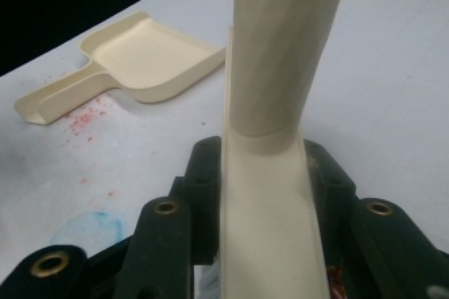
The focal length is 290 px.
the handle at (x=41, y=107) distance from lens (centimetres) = 25.6
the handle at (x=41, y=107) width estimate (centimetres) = 2.9
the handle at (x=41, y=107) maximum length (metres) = 0.086
